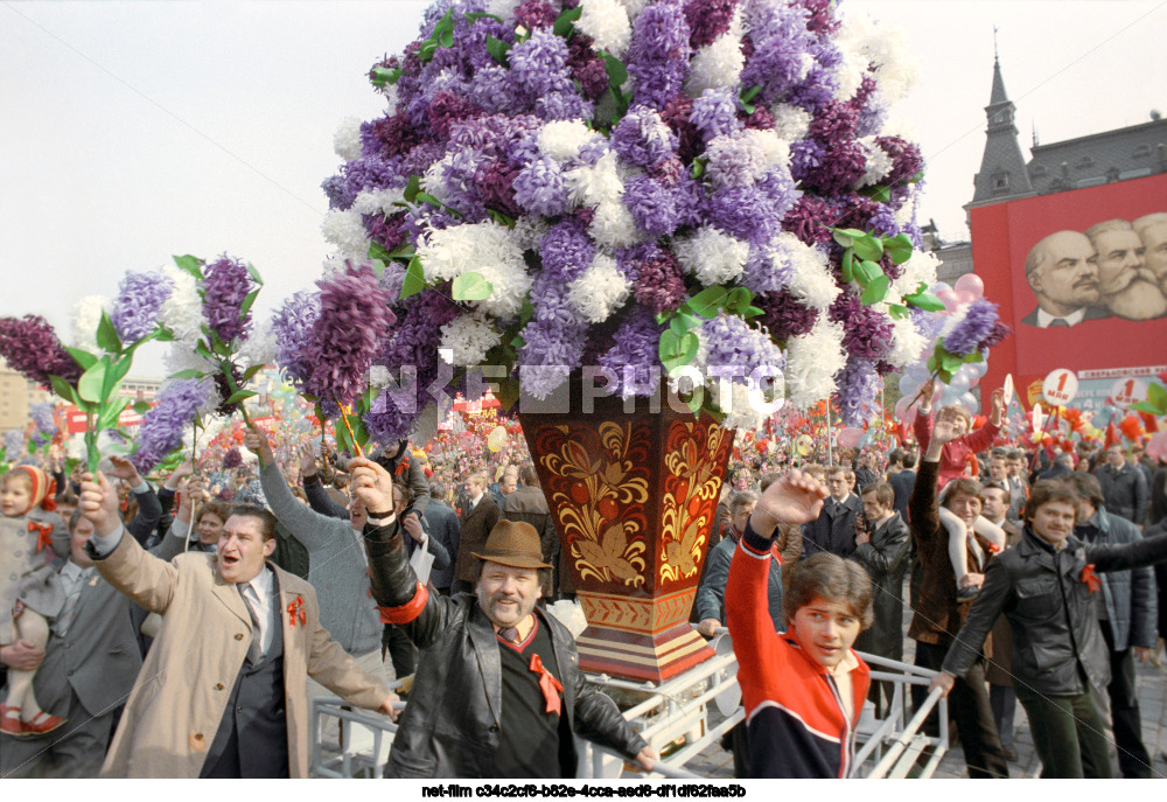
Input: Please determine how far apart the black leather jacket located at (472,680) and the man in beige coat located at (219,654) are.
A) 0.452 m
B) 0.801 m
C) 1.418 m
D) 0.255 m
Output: B
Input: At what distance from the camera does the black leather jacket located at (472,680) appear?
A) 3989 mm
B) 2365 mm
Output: B
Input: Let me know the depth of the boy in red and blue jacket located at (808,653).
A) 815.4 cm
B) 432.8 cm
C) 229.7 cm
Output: C
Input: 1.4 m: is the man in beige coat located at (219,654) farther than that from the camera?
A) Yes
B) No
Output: A
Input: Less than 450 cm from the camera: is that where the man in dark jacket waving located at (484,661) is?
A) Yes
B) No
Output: A
